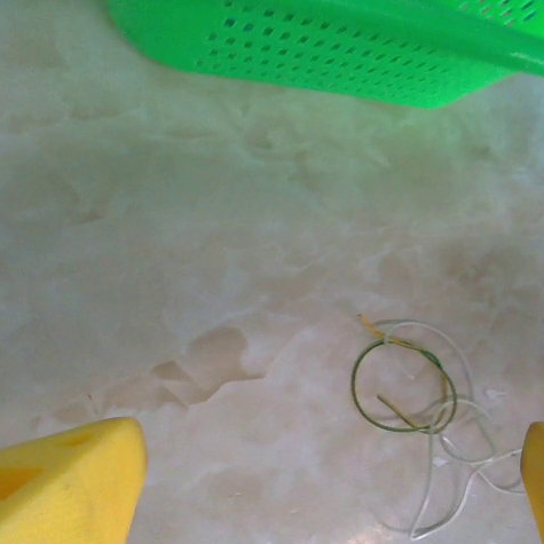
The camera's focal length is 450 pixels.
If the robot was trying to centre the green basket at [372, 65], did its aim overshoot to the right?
No
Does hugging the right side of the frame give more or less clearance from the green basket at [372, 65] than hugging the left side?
Less
